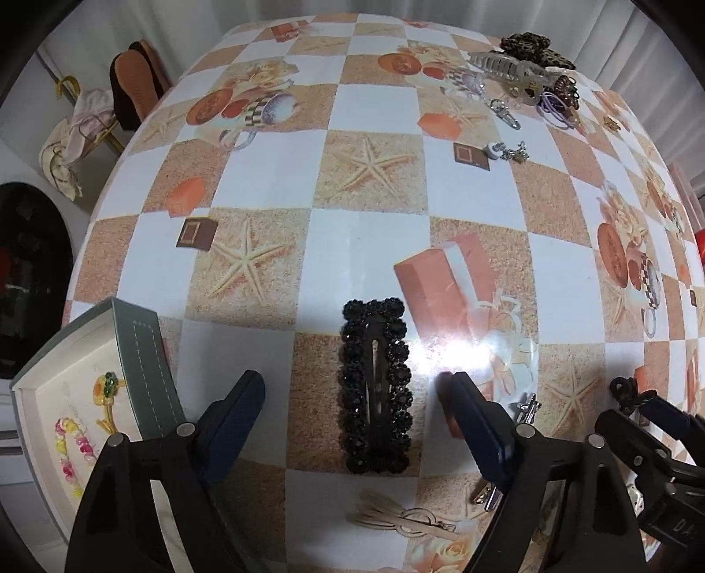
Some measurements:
**Question:** Order the point at (x=217, y=87) and the point at (x=246, y=267) by distance to the camera: which is closest? Answer in a sentence.
**Answer:** Between the point at (x=217, y=87) and the point at (x=246, y=267), the lens is nearest to the point at (x=246, y=267).

**Question:** 10 cm — is the point at (x=297, y=254) closer than that to the camera? True or false?
**Answer:** False.

**Question:** The point at (x=558, y=358) or the point at (x=395, y=120), farther from camera? Answer in a sentence.
**Answer:** Of the two, the point at (x=558, y=358) and the point at (x=395, y=120), the farther is the point at (x=395, y=120).

**Question:** please estimate depth for the point at (x=295, y=339)
Answer in a sentence.
**Answer:** The camera's distance to the point at (x=295, y=339) comes out to 12.1 cm.

**Question:** Estimate the distance that separates the point at (x=558, y=358) and the point at (x=246, y=267). Answer in a sentence.
**Answer:** A straight line from the point at (x=558, y=358) to the point at (x=246, y=267) would be 17.6 cm long.

**Question:** What distance separates the point at (x=564, y=236) from the camera? Answer in a sentence.
**Answer:** From the lens, the point at (x=564, y=236) is about 13.5 cm away.

